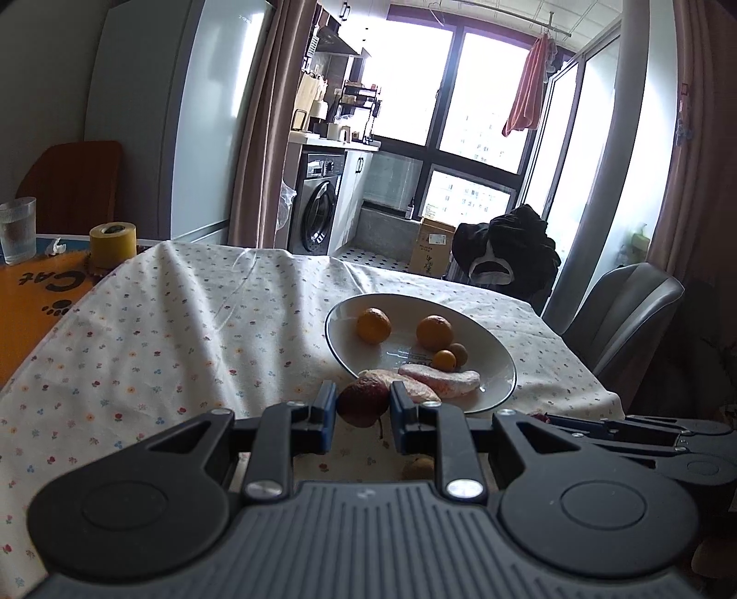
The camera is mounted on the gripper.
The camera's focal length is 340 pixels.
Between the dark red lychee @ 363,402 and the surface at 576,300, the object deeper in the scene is the surface at 576,300.
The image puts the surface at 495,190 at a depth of 8.9 ft.
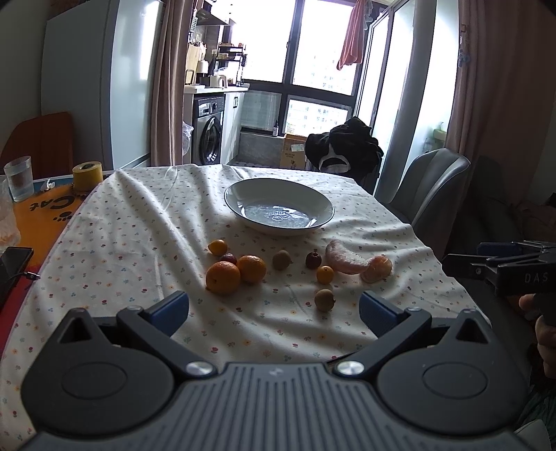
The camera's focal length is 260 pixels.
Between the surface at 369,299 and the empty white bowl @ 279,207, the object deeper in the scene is the empty white bowl @ 279,207.
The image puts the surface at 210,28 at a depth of 7.5 ft.
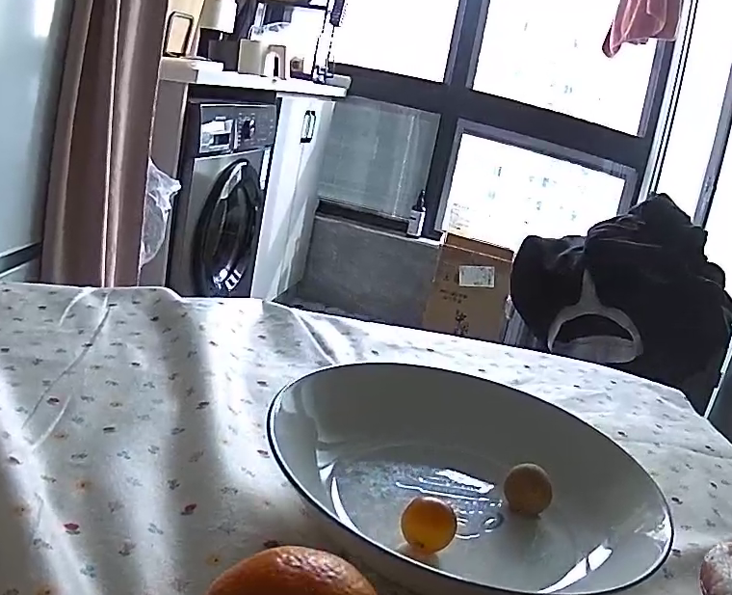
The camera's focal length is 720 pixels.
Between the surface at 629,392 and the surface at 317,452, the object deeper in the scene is the surface at 629,392.
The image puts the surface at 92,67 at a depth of 3.9 ft.
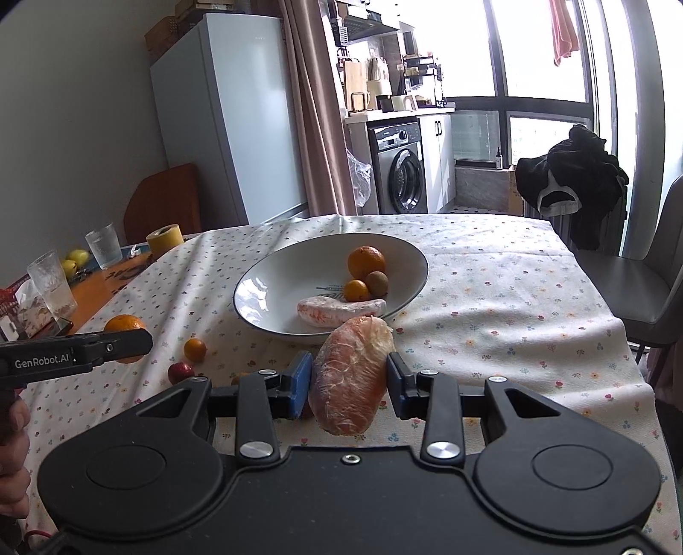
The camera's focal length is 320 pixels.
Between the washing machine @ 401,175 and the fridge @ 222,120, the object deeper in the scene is the washing machine.
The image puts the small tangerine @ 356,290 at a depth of 1.1 ft.
